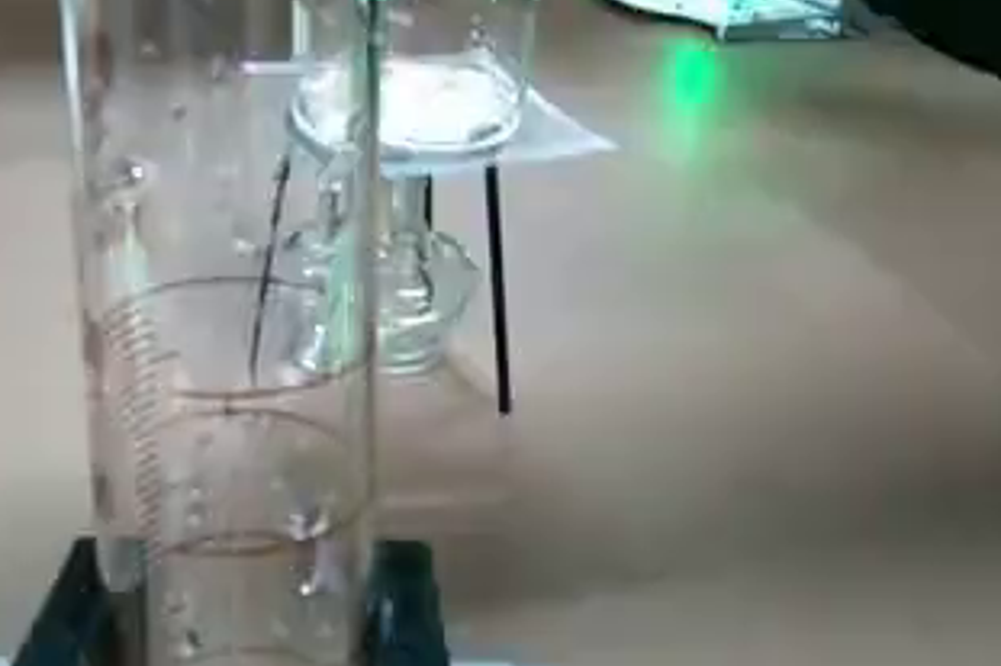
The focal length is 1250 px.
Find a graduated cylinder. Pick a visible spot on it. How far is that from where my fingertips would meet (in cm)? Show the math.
Where the fingertips would meet: at (255, 603), depth ~ 15.6 cm
Graduated cylinder: at (217, 310), depth ~ 11.9 cm
Ahead = object depth - fingertip depth = 11.9 - 15.6 = -3.7 cm
Right of the fingertips ~ -0.2 cm
Down from the fingertips ~ -4.0 cm
Straight-line distance = sqrt(ahead**2 + right**2 + down**2) = sqrt((-3.7)**2 + (-0.2)**2 + (-4.0)**2) = 5.5 cm
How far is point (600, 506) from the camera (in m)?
0.52
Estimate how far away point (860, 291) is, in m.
0.69
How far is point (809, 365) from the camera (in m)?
0.62
